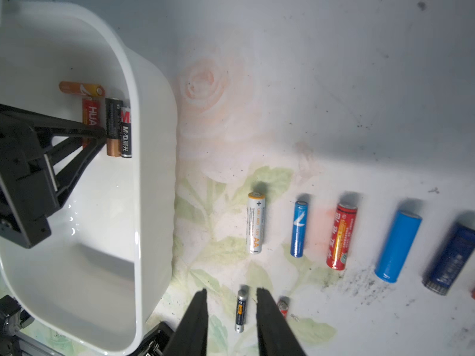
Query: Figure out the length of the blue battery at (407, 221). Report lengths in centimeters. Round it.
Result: close to 5 cm
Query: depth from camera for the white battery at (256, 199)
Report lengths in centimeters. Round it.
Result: 16 cm or so.
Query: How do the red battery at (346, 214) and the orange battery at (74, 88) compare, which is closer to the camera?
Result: The red battery sits closer.
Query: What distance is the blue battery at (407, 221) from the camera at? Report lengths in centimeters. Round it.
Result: Roughly 13 cm from the viewpoint.
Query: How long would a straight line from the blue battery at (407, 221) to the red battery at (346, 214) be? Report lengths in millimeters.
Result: Around 37 mm, point to point.
